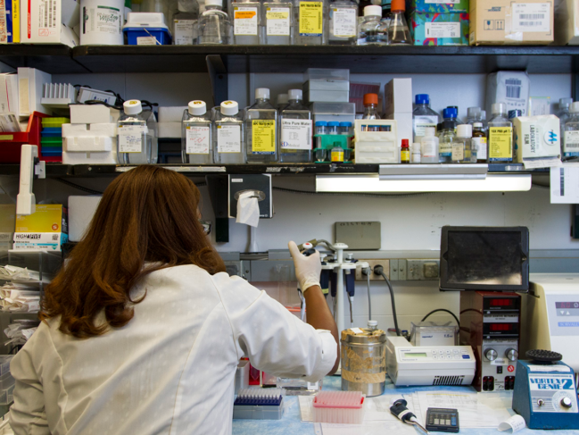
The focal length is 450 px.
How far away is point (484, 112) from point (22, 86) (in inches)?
67.3

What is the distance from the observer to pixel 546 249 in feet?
6.15

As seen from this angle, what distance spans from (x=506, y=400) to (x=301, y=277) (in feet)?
2.54

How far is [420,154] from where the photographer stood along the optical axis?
1.59 metres

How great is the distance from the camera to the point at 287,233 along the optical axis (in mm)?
1859

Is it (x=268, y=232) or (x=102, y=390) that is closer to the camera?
(x=102, y=390)

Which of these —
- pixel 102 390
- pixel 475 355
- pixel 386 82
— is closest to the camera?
pixel 102 390

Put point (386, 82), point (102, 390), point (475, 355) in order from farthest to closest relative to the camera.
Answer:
point (386, 82) > point (475, 355) > point (102, 390)

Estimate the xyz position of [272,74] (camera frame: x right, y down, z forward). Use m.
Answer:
(-0.07, -0.58, 1.83)

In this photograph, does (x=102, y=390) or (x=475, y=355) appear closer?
(x=102, y=390)

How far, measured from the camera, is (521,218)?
6.18 ft

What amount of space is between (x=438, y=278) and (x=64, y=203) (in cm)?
155

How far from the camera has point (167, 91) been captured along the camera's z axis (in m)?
1.83

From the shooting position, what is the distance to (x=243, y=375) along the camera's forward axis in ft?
4.97

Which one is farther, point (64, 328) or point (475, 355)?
point (475, 355)

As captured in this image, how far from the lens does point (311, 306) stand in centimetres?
122

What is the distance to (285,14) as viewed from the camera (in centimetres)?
153

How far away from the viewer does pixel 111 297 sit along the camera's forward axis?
32.7 inches

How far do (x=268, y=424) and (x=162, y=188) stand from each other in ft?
2.59

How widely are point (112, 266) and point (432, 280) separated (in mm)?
1364

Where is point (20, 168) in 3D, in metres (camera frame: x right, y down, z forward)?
(-0.90, -0.17, 1.52)

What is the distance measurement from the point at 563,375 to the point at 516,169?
67 cm

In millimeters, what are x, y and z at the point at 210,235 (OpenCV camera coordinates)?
(-323, 73, 1852)
